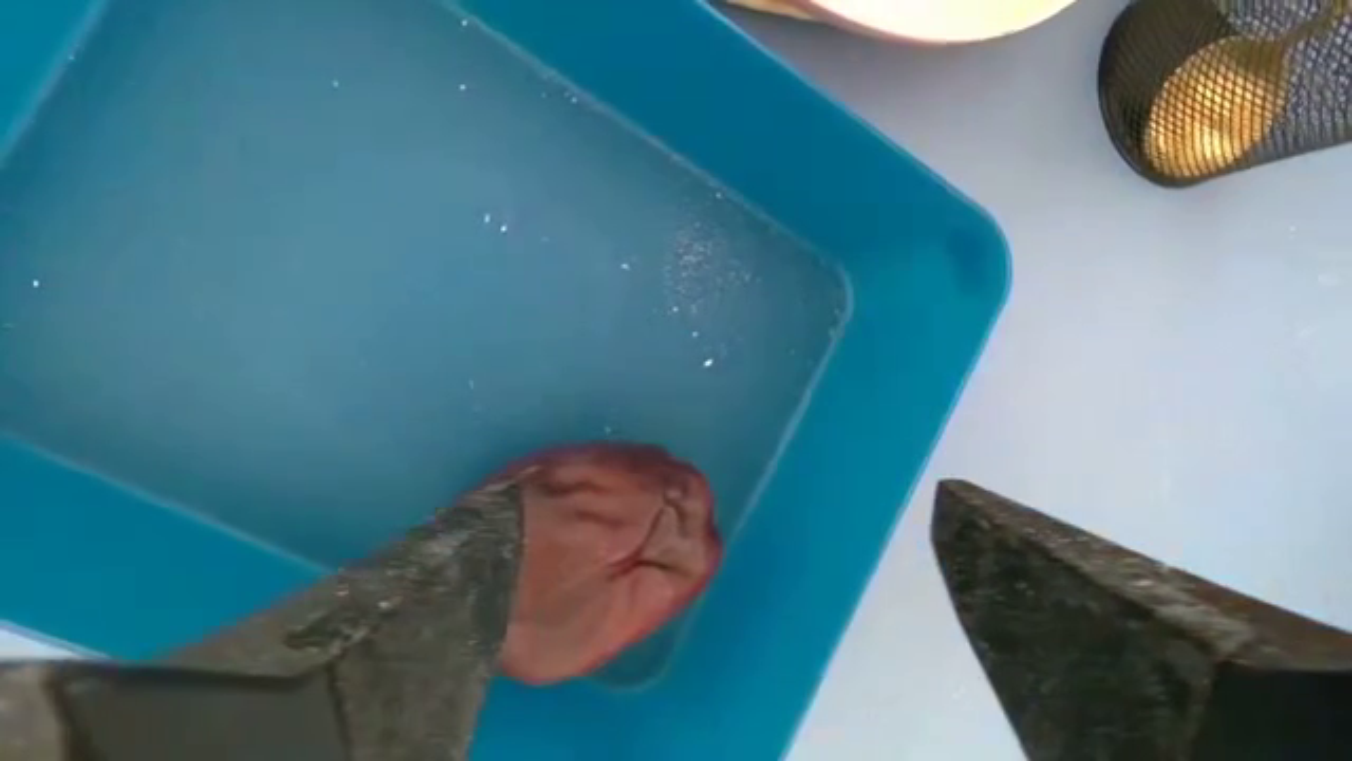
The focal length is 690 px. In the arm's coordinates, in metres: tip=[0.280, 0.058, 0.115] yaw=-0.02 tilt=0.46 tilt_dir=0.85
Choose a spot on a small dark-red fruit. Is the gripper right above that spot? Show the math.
Small dark-red fruit: pixel (596, 559)
Going straight down, the gripper lands at: (634, 457)
Gap right in the picture ≈ -0.013 m
Gap up in the picture ≈ -0.023 m
Picture right, in the arm's axes = (cos(yaw), sin(yaw)) = (cos(-0.02), sin(-0.02)) = (1.000, -0.020)
Picture up, in the arm's axes = (-sin(yaw), cos(yaw)) = (0.020, 1.000)
Move = gap right × picture right + gap up × picture up = -0.013 × (1.000, -0.020) + (-0.023) × (0.020, 1.000) = (-0.013, -0.023) m
Goal = tip + move = (0.280, 0.058) + (-0.013, -0.023) = (0.267, 0.035) m
Length of the move = √((-0.013)² + (-0.023)²) = 0.026 m
Lined up (within 0.02 m)? 0.026 ≥ 0.02, so no
